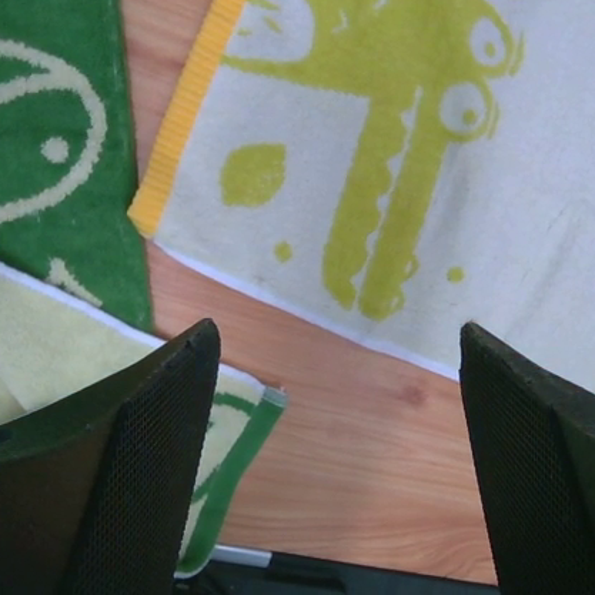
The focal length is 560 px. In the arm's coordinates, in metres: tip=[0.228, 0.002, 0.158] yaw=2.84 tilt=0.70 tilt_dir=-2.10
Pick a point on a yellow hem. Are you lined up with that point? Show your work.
Yellow hem: at (150, 201)
Where the gripper would land if lowered straight down: (287, 248)
Gap right in the image ≈ -0.067 m
Gap up in the image ≈ 0.025 m
Image right, in the arm's axes = (cos(yaw), sin(yaw)) = (cos(2.84), sin(2.84)) = (-0.955, 0.297)
Image up, in the arm's axes = (-sin(yaw), cos(yaw)) = (-0.297, -0.955)
Move = gap right × image right + gap up × image up = -0.067 × (-0.955, 0.297) + 0.025 × (-0.297, -0.955) = (0.057, -0.044) m
New position = tip + move = (0.228, 0.002) + (0.057, -0.044) = (0.285, -0.042) m
Length of the move = √(0.057² + (-0.044)²) = 0.072 m
Lined up (within 0.02 m)? 0.072 ≥ 0.02, so no
